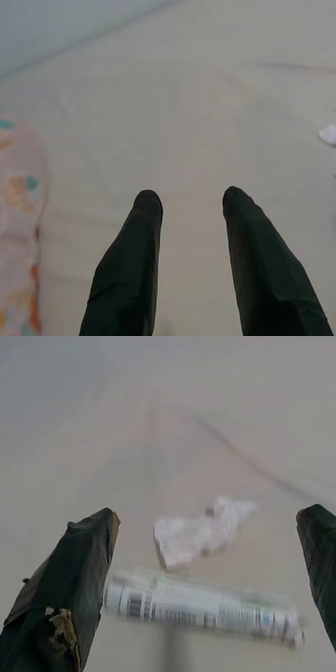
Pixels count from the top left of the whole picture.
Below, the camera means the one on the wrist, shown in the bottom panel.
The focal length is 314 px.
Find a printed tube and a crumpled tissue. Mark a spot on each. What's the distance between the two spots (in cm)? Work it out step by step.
Printed tube: pixel (199, 607), depth ≈ 22.5 cm
Crumpled tissue: pixel (201, 534), depth ≈ 27.9 cm
Gap in the image plane ≈ 4.4 cm
Depth gap = 27.9 − 22.5 = 5.4 cm
Straight-line distance = √(gap in the image plane² + depth gap²) = √(4.4² + 5.4²) = 7.0 cm
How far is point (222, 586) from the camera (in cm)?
24.5
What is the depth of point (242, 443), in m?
0.392
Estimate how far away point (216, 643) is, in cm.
21.7
